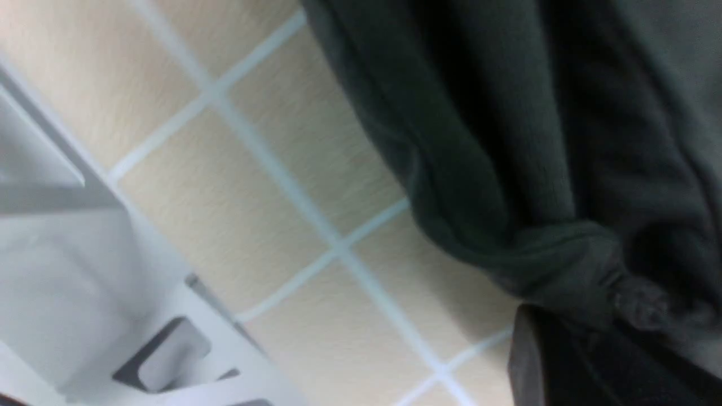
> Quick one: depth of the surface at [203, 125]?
The depth at the surface at [203, 125] is 4.4 inches.
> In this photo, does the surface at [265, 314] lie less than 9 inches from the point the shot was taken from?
Yes.
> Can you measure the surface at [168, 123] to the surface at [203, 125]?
In the real scene, the surface at [168, 123] and the surface at [203, 125] are separated by 0.3 inches, point to point.
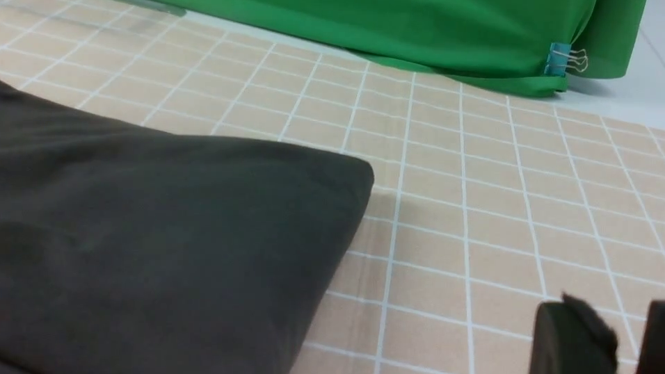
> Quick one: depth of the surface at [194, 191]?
The depth at the surface at [194, 191] is 14.4 inches.
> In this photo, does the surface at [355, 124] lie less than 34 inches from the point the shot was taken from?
Yes.
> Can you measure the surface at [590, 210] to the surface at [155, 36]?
In the real scene, the surface at [590, 210] and the surface at [155, 36] are separated by 15.8 inches, point to point.
